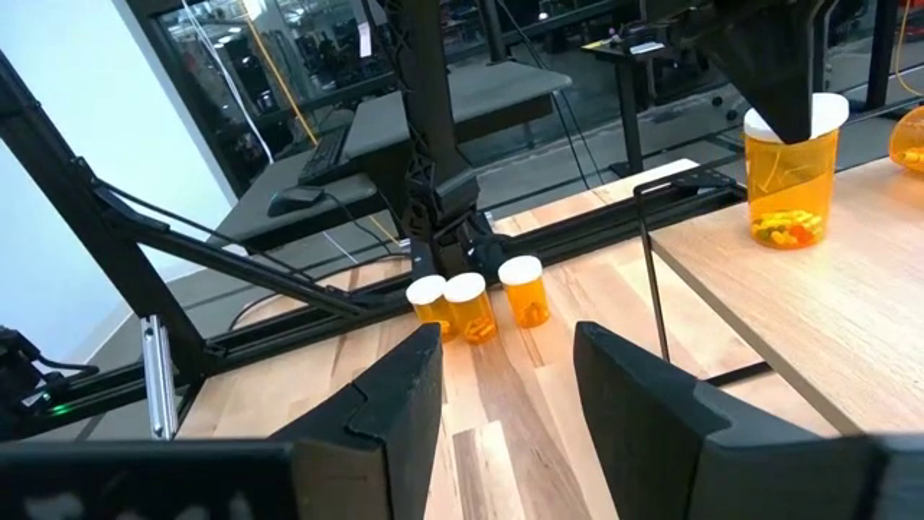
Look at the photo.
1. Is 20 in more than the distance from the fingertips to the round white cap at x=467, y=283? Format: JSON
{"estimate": true}
